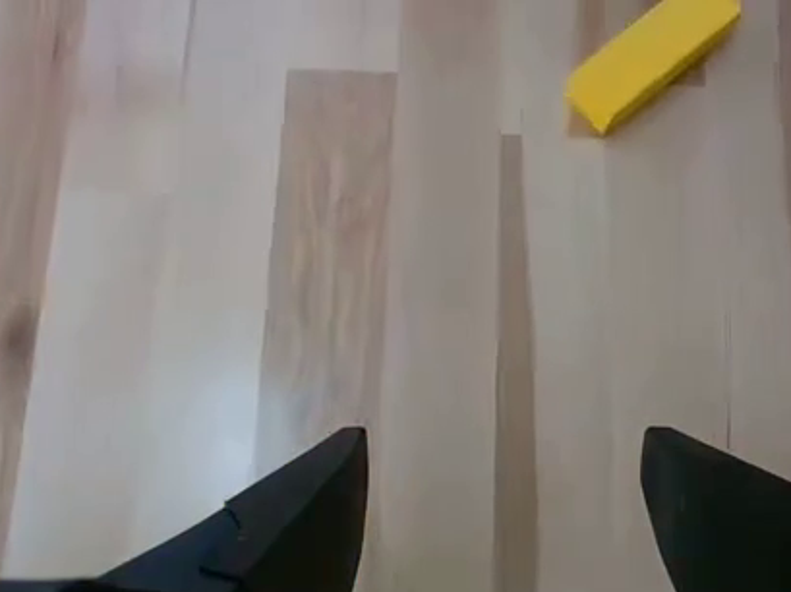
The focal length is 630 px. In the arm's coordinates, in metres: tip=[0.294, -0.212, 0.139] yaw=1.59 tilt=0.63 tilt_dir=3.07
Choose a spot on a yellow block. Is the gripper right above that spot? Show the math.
Yellow block: at (635, 66)
Spot straight below the gripper: (450, 500)
Offset right in the picture: about 0.072 m
Offset up in the picture: about 0.167 m
Picture right, in the arm's axes = (cos(yaw), sin(yaw)) = (cos(1.59), sin(1.59)) = (-0.019, 1.000)
Picture up, in the arm's axes = (-sin(yaw), cos(yaw)) = (-1.000, -0.019)
Move = offset right * picture right + offset up * picture up = 0.072 * (-0.019, 1.000) + 0.167 * (-1.000, -0.019) = (-0.168, 0.069) m
New position = tip + move = (0.294, -0.212) + (-0.168, 0.069) = (0.126, -0.143) m
Distance to move = sqrt((-0.168)^2 + 0.069^2) = 0.182 m
Lined up (within 0.02 m)? 0.182 >= 0.02, so no
